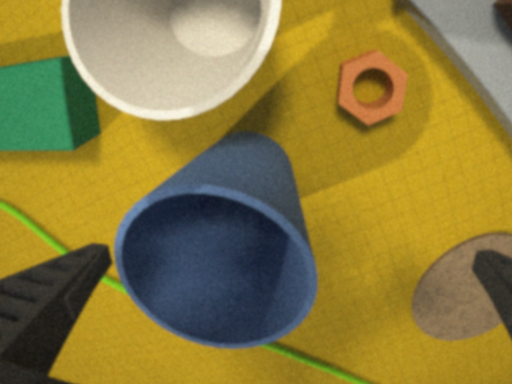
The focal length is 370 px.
How far to the left or right of where the gripper is pointing is the box near (487, 38)? No need to be exact.
Answer:
Close to 94 mm to the right.
In the wrist view, how should the gripper be shifted to sit in line with the coaster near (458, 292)? No need to be exact.
Answer:
You'd go 118 mm to the right and 109 mm down.
Exercise: find the lateral displacement from the fingertips to the cup near (170, 3). No need to be exact.
Answer:
That's 64 mm to the left.
The box near (487, 38) relative to the end effector axis, up/down, as seen from the wrist camera? No need to be exact.
Answer:
That's 63 mm up, gripper frame.
